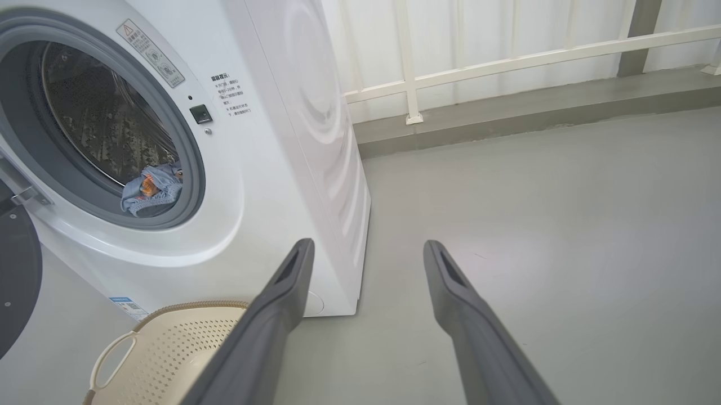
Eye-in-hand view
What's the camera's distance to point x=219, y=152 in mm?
368 mm
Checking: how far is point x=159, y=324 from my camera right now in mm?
526 mm
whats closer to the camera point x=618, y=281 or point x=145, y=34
point x=145, y=34
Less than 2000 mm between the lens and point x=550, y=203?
yes
